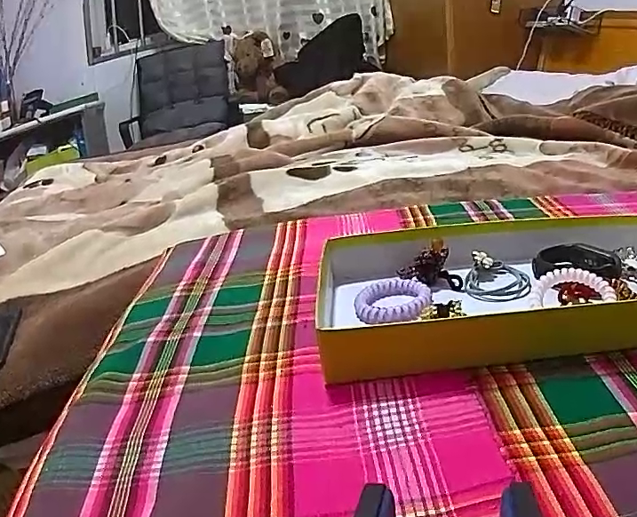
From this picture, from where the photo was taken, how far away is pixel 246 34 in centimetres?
258.7

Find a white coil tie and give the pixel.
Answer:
[574, 290]

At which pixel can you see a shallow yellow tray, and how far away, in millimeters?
[530, 339], 275 millimeters

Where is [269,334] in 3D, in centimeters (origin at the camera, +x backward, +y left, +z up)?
(-35.9, 3.3, -4.9)

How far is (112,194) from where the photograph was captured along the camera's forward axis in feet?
3.521

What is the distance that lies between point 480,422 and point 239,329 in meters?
0.187

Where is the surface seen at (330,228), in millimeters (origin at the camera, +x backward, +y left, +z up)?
(-547, -11, 30)

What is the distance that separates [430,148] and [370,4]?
185.8 cm

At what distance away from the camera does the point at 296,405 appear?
0.278 meters

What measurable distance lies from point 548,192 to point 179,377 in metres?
0.649

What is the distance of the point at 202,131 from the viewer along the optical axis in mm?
2328

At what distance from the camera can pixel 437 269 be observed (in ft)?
1.251

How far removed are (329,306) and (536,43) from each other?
6.989 feet

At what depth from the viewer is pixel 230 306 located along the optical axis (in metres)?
0.409

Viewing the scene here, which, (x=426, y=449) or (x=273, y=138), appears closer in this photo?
(x=426, y=449)

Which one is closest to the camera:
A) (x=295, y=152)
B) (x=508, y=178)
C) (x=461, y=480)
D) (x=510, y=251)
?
(x=461, y=480)

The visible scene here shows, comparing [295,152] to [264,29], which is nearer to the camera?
[295,152]

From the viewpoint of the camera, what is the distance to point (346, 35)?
2.639m

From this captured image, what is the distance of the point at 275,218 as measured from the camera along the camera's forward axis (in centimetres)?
78.9

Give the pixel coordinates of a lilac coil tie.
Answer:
(391, 301)
